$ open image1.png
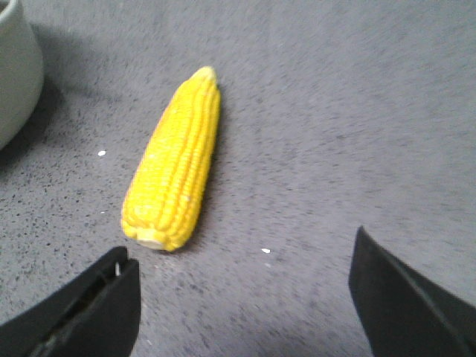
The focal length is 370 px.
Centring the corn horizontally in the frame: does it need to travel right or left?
right
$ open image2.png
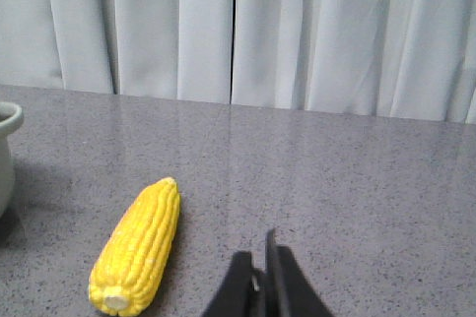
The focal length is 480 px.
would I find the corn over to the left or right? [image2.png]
left
